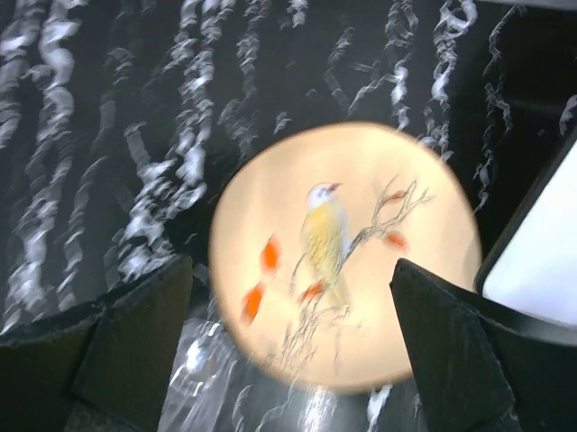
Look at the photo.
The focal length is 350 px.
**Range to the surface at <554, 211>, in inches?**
About 8.1 in.

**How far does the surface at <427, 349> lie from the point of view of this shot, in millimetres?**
The surface at <427, 349> sits about 109 mm away.

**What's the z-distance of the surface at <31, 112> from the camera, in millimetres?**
Depth: 319 mm.

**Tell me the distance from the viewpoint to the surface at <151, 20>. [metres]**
The surface at <151, 20> sits about 0.314 m away.

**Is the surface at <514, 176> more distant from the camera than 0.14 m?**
Yes

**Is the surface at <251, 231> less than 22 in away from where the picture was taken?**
Yes

